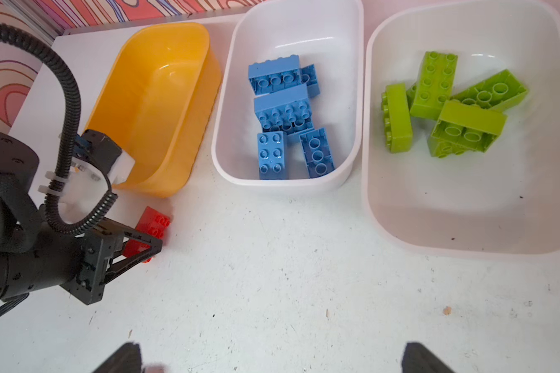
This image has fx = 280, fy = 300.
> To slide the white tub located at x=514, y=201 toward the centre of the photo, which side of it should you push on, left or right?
Right
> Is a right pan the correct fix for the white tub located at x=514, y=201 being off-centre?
Yes
